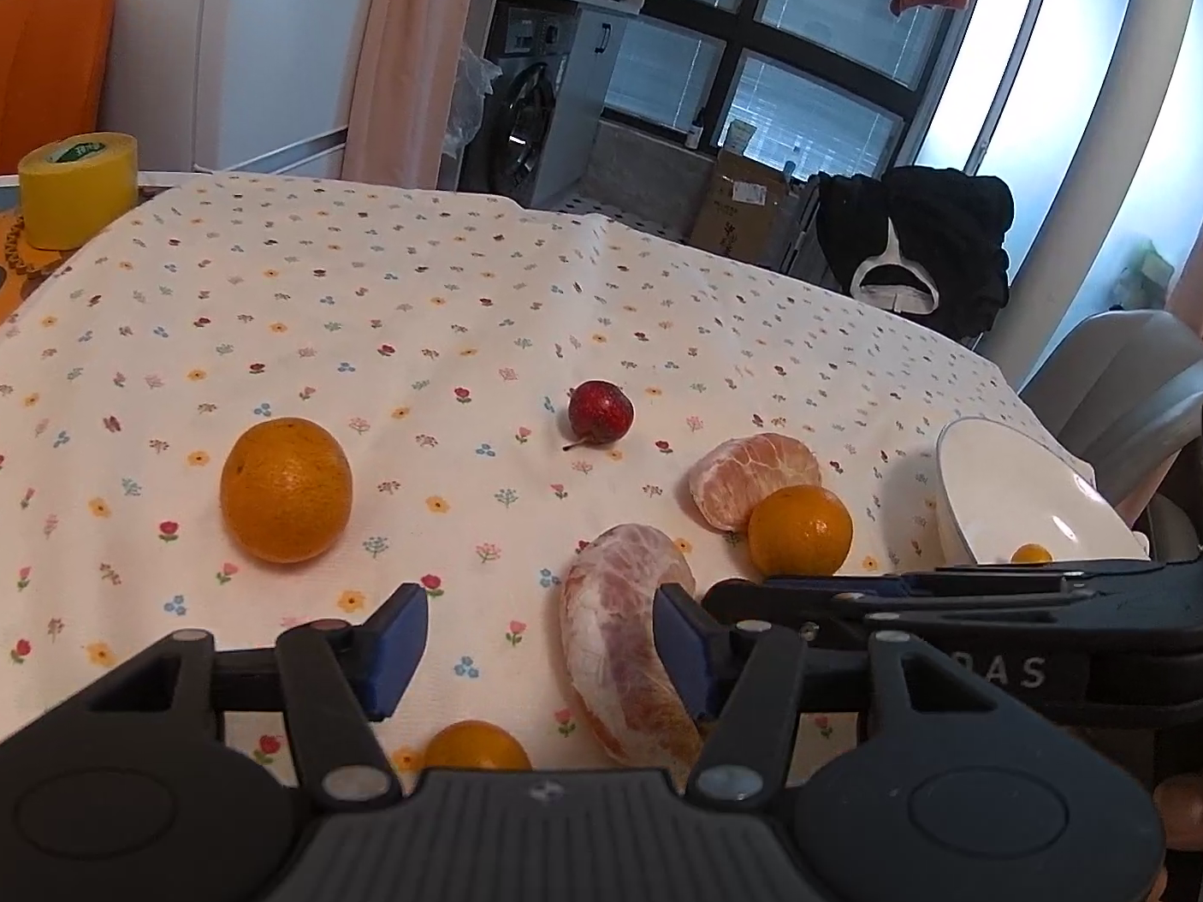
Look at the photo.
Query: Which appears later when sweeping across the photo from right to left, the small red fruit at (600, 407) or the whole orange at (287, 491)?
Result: The whole orange.
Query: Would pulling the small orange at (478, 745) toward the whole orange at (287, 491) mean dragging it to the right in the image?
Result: No.
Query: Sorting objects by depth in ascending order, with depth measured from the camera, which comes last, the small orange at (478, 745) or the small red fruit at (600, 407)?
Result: The small red fruit.
